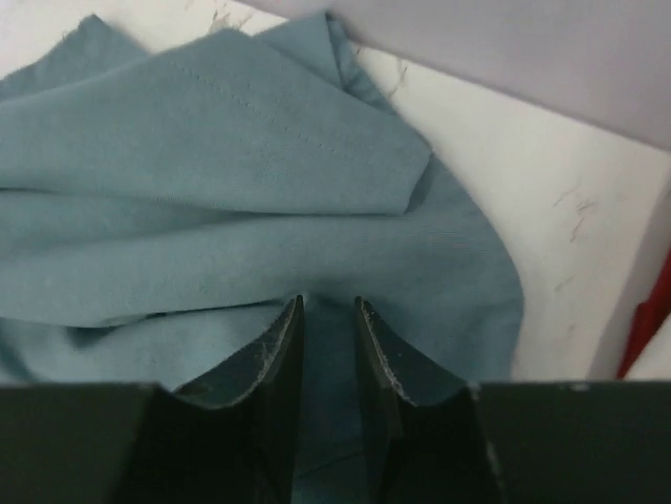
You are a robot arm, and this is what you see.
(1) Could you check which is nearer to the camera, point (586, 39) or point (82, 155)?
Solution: Point (586, 39)
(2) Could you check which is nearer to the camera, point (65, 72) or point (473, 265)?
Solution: Point (473, 265)
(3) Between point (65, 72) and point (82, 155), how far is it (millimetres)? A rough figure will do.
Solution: 58 millimetres
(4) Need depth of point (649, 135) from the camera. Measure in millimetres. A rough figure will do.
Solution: 155 millimetres
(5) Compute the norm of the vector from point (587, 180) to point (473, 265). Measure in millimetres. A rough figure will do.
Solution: 58 millimetres
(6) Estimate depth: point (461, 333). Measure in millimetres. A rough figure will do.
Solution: 149 millimetres
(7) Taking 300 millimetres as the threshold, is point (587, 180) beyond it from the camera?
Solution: No
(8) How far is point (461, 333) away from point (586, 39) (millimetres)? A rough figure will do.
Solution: 104 millimetres
